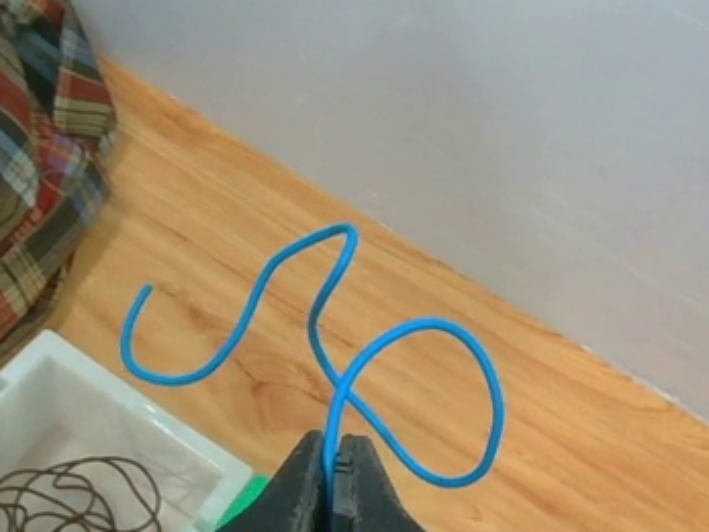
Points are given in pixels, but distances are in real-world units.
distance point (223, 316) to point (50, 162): 0.130 m.
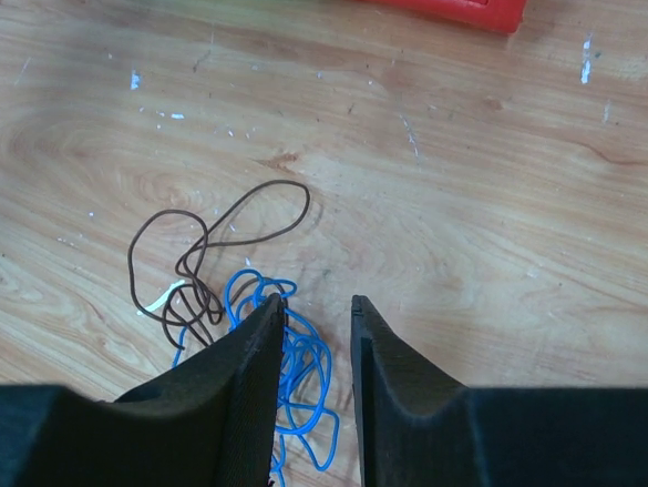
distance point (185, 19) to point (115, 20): 0.053 m.
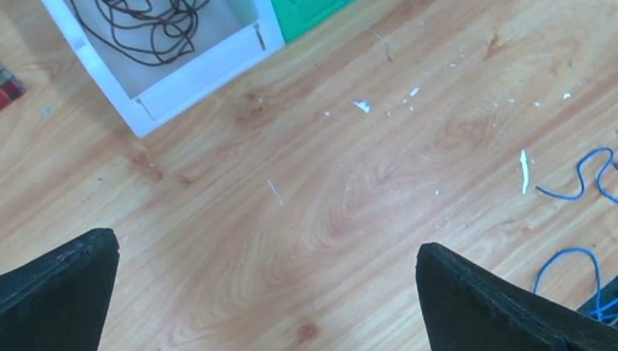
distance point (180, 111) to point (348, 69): 0.133 m.
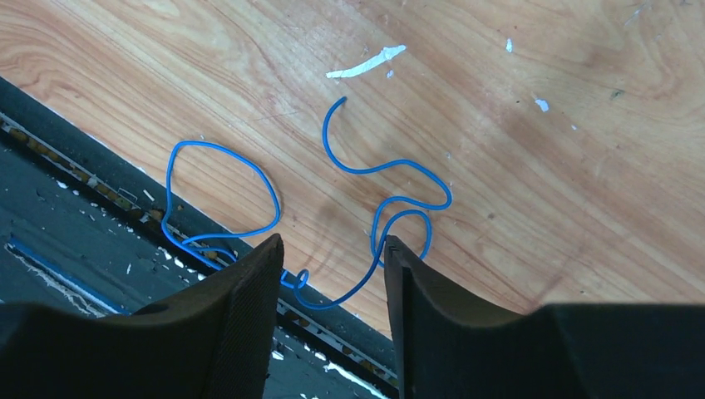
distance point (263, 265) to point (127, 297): 0.168 m.
